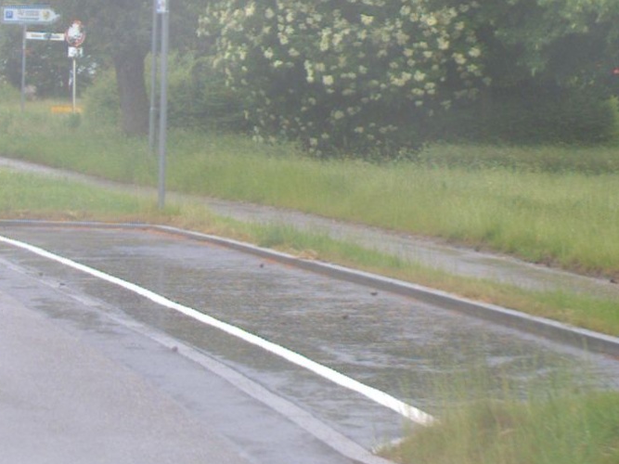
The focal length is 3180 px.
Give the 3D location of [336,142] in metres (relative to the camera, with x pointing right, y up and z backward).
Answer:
(0.44, 1.45, -51.76)

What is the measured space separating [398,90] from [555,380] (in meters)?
36.2

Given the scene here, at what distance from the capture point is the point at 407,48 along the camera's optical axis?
163 feet

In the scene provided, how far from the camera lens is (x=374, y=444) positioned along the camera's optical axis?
14294 millimetres

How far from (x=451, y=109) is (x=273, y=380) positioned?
3350cm

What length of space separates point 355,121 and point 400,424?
37.9 meters

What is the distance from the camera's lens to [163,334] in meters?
21.0

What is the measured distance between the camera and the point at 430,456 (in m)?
13.4

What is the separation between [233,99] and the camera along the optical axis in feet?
204

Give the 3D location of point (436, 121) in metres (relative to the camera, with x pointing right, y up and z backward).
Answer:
(2.08, 1.80, -52.32)

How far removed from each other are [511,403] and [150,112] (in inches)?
1975

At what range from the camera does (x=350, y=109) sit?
51648 mm

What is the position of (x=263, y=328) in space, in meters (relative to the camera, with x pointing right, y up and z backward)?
(-0.32, -0.66, -21.74)

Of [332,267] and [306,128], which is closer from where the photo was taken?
[332,267]

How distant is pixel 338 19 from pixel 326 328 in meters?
28.1

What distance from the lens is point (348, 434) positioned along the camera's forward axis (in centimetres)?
1497

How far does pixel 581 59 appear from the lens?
51.2 metres

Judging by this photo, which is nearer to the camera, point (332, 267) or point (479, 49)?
point (332, 267)

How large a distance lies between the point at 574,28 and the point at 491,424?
36.5 metres

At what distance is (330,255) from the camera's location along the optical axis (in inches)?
1173
